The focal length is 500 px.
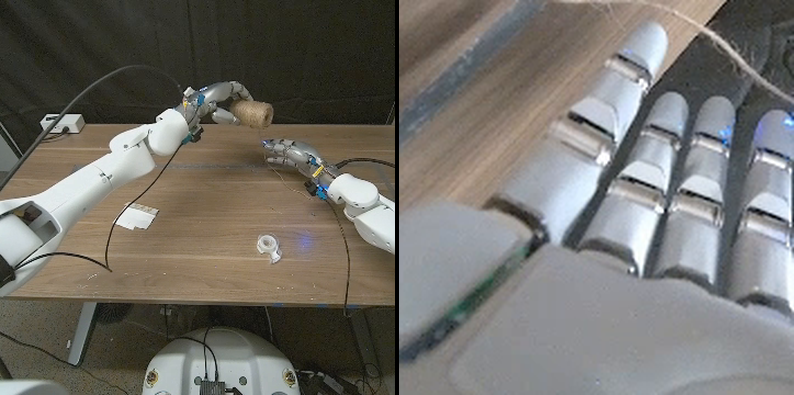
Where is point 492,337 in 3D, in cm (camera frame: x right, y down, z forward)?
(-1.2, 1.6, 6.8)

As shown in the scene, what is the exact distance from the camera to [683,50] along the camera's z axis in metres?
0.491

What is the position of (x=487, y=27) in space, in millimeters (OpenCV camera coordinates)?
(-41, -63, 213)

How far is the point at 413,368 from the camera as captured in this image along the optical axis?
6.4cm

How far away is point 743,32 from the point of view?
50.1 cm

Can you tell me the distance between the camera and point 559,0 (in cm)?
24.2

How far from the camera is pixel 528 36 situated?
0.789 ft

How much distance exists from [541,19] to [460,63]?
0.153 ft

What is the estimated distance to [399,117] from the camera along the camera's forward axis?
21.0 cm

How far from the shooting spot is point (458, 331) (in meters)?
0.069

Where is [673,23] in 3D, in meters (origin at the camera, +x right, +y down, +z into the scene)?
(0.067, -0.137, 0.416)

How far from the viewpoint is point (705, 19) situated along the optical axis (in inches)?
19.39

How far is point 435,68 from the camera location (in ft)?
0.673
